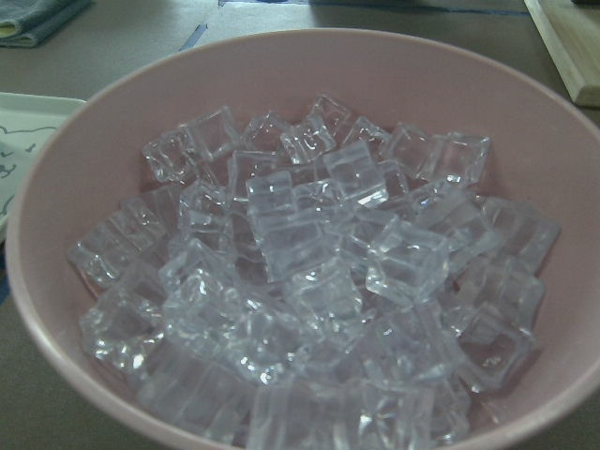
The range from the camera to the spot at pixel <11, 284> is 4.4 in.
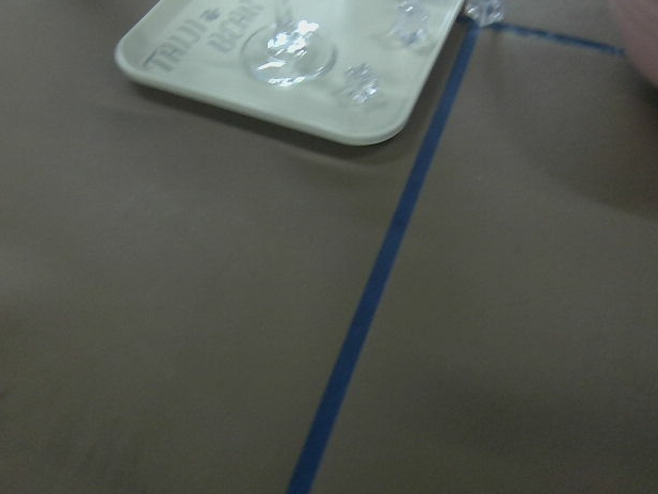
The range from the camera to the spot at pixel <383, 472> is 9.1 in.
